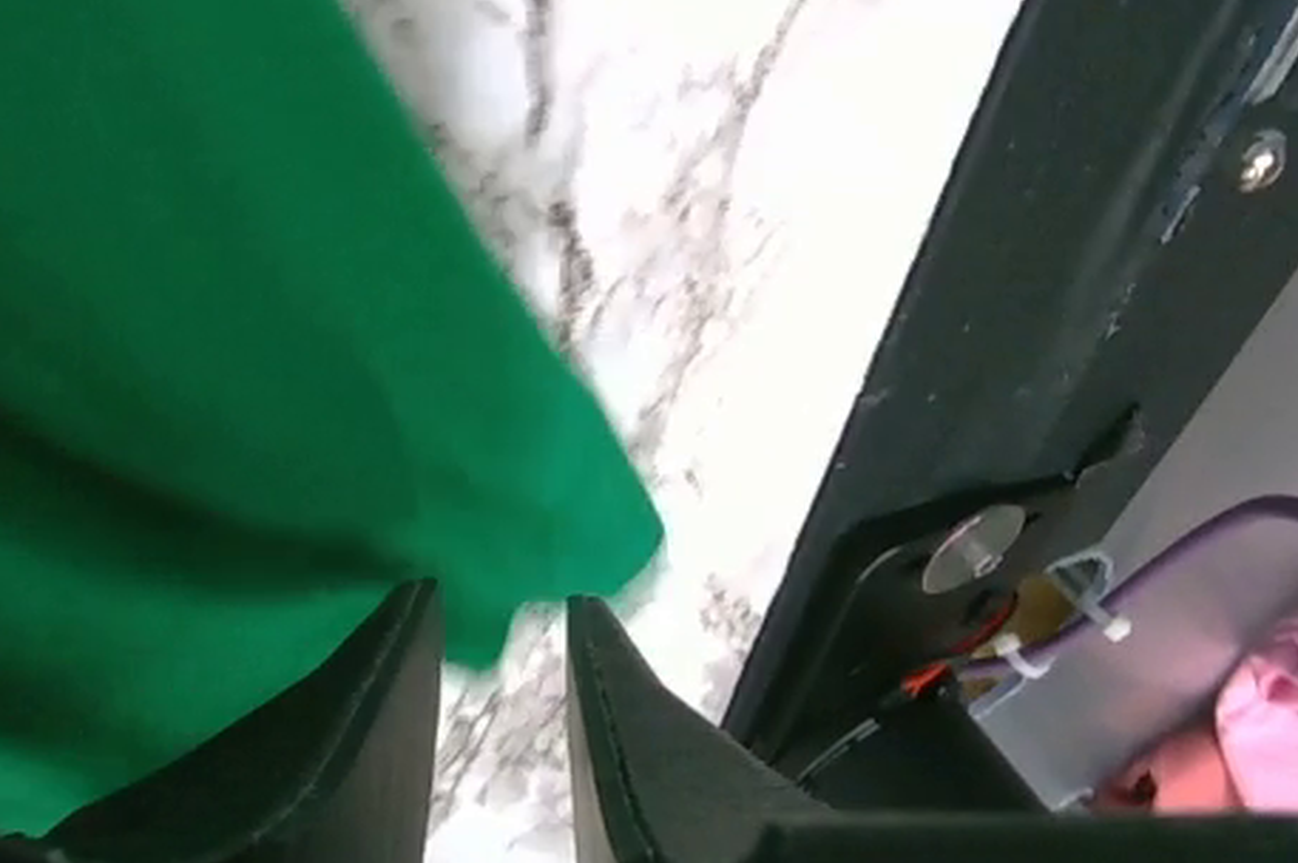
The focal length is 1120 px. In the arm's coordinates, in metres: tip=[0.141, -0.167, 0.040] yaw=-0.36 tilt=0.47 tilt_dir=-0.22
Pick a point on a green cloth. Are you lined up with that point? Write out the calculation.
Green cloth: at (78, 339)
Spot straight below the gripper: (433, 510)
Offset right in the picture ≈ -0.037 m
Offset up in the picture ≈ 0.047 m
Picture right, in the arm's axes = (cos(yaw), sin(yaw)) = (cos(-0.36), sin(-0.36)) = (0.936, -0.352)
Picture up, in the arm's axes = (-sin(yaw), cos(yaw)) = (0.352, 0.936)
Move = offset right × picture right + offset up × picture up = -0.037 × (0.936, -0.352) + 0.047 × (0.352, 0.936) = (-0.018, 0.057) m
Target = tip + move = (0.141, -0.167) + (-0.018, 0.057) = (0.123, -0.110) m
Length of the move = √((-0.018)² + 0.057²) = 0.060 m
Lined up (within 0.02 m)? 0.060 ≥ 0.02, so no
